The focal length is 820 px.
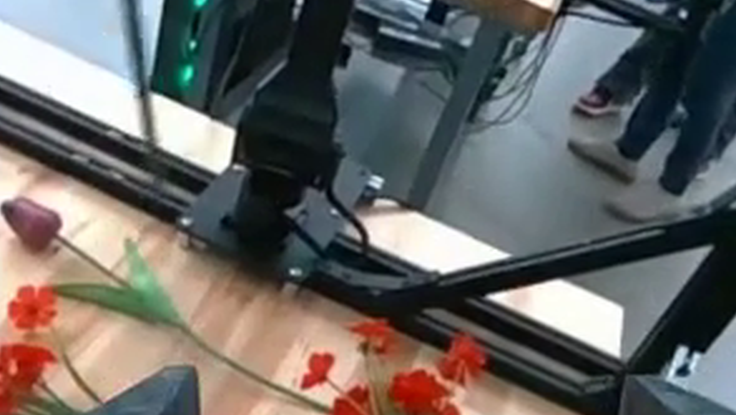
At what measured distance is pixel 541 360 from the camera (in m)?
0.738

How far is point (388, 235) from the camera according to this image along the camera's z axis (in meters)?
0.830

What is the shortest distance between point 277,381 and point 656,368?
0.311 m

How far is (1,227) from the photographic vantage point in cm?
67.6

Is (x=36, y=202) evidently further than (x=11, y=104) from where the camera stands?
No

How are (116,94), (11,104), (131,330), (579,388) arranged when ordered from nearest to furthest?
(131,330) → (579,388) → (11,104) → (116,94)

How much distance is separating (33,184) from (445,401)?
16.41 inches

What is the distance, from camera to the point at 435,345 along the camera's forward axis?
72.0 cm

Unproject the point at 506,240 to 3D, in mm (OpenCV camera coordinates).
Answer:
(398, 98, 2368)

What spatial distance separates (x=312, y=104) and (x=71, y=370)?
0.903 ft

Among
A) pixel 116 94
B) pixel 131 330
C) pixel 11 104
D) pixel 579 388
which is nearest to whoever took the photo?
pixel 131 330

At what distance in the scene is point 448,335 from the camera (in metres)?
0.715

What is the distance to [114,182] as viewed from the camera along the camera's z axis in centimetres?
75.0

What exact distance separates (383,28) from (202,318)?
203.9 cm

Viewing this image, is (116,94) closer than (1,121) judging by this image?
No

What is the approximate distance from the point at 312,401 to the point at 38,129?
1.262 ft

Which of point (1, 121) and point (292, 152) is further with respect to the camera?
point (1, 121)

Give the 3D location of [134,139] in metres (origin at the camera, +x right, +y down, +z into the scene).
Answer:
(-0.230, -0.066, 0.802)

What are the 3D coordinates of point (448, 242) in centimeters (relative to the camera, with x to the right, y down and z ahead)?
(8.3, 3.8, 85.1)

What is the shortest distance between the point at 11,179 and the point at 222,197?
0.190 meters

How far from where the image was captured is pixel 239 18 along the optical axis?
6.395 feet

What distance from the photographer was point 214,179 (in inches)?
30.86

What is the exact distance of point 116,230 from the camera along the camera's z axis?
0.716 metres
